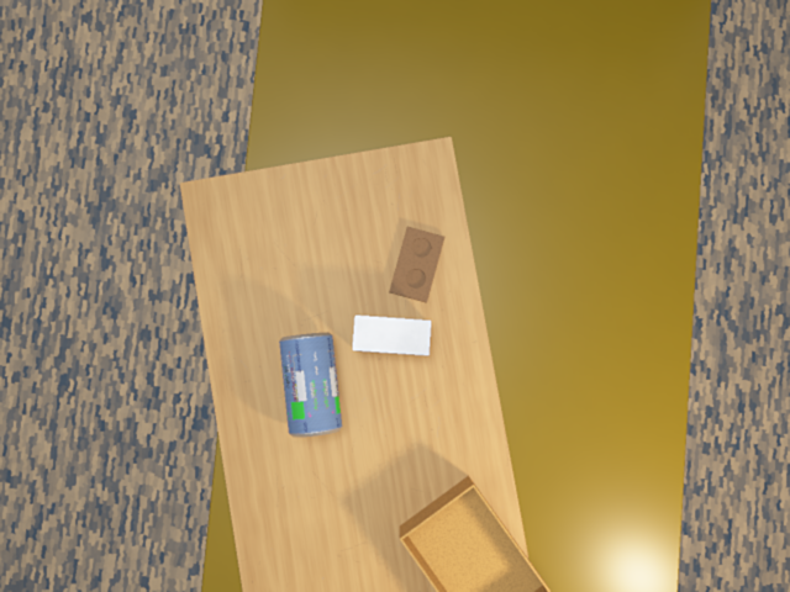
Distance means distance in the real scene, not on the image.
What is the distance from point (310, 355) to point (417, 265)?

about 182 millimetres

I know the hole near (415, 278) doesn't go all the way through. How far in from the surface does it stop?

about 5 millimetres

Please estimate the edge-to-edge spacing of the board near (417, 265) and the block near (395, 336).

about 25 millimetres

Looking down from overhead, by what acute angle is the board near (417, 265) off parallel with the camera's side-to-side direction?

about 75 deg

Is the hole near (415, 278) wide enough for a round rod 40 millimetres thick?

no

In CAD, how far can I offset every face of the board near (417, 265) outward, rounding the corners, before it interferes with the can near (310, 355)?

about 91 millimetres

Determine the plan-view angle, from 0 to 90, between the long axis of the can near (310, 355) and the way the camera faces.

about 6 deg

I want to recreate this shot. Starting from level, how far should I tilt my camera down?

about 86 deg

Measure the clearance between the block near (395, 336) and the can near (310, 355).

about 24 millimetres

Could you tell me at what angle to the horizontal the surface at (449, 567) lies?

about 0 deg

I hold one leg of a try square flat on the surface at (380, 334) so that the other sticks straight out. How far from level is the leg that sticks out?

about 90 deg

